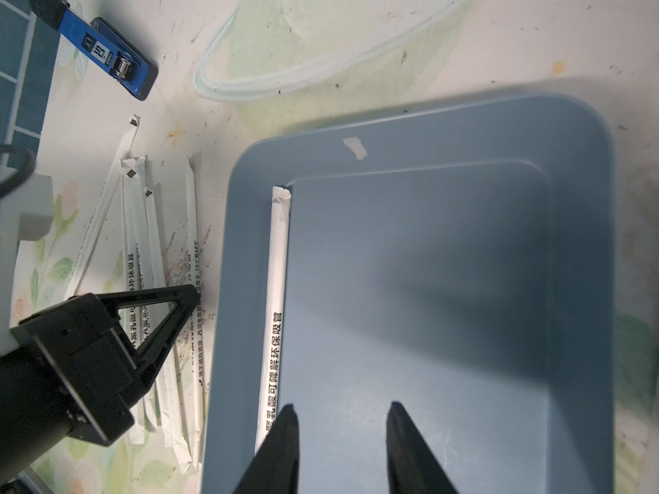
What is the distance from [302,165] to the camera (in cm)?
18.6

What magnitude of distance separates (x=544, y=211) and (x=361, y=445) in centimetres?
15.7

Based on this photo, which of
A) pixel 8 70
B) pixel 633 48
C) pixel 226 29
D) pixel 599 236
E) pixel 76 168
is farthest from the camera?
pixel 8 70

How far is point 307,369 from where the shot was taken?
0.182 meters

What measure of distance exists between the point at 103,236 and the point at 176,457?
22.2 cm

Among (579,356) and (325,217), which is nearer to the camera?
(579,356)

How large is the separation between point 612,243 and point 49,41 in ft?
2.197

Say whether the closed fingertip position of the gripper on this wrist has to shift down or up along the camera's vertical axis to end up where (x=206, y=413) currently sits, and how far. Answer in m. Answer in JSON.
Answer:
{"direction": "down", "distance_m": 0.040}

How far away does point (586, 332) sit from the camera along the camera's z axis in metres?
0.112

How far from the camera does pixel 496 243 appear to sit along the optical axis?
146 mm

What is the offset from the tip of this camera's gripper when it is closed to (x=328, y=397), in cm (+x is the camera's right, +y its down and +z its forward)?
(-0.2, 3.6, 8.0)

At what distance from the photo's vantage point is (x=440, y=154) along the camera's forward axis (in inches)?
6.23

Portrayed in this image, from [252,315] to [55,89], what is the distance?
450mm

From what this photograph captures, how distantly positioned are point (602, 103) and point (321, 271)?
16.8 centimetres

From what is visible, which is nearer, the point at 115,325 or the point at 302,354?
the point at 115,325

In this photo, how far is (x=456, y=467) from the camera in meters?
0.142

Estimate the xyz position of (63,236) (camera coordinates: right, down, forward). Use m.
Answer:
(-0.322, -0.012, 0.339)

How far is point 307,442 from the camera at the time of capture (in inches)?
6.93

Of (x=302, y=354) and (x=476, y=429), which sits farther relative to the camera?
(x=302, y=354)

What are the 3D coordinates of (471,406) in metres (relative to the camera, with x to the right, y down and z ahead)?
(0.074, 0.078, 0.142)

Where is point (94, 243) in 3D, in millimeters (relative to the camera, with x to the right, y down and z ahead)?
(-258, -3, 308)

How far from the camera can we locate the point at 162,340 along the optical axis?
171 mm

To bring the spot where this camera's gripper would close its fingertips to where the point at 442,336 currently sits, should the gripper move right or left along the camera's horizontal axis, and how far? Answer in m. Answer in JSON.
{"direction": "right", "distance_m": 0.061}

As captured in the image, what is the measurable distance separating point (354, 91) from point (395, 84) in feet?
0.093

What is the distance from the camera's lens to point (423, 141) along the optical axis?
0.152 meters

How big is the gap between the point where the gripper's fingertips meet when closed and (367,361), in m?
0.077

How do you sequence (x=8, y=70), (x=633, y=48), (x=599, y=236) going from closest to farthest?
(x=599, y=236) → (x=633, y=48) → (x=8, y=70)
